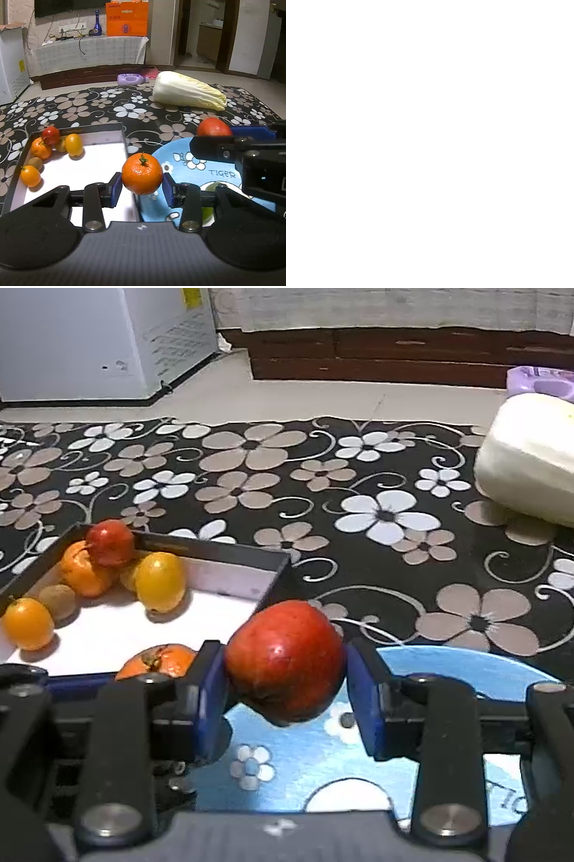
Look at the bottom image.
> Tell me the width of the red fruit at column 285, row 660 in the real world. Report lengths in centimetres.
2.9 centimetres
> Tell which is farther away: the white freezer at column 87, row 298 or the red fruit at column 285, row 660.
the white freezer
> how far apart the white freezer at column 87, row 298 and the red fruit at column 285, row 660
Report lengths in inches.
77.5 inches
